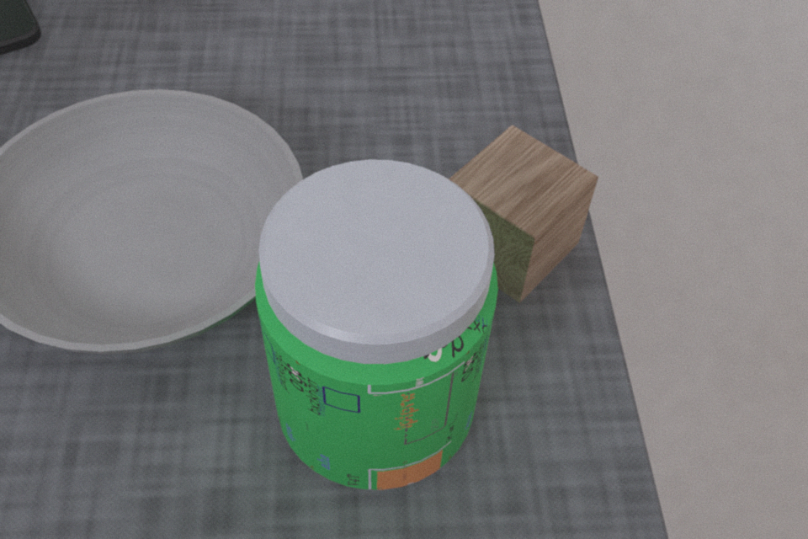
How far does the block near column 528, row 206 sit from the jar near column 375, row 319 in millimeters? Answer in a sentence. The 3D distance between the jar near column 375, row 319 and the block near column 528, row 206 comes to 129mm.
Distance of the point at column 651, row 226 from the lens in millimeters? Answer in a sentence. The point at column 651, row 226 is at a depth of 1244mm.
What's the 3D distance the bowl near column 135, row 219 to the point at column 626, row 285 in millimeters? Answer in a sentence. The vector from the bowl near column 135, row 219 to the point at column 626, row 285 has a length of 890mm.
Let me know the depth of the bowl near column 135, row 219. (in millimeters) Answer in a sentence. Measured from the camera, the bowl near column 135, row 219 is 402mm away.
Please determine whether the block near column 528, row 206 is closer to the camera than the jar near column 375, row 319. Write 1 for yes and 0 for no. 0
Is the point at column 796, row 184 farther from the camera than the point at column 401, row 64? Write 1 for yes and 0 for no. 1
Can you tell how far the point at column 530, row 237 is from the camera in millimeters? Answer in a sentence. From the look of it, the point at column 530, row 237 is 349mm from the camera.
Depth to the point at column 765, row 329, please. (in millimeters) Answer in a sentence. Along the camera's viewing axis, the point at column 765, row 329 is 1143mm out.
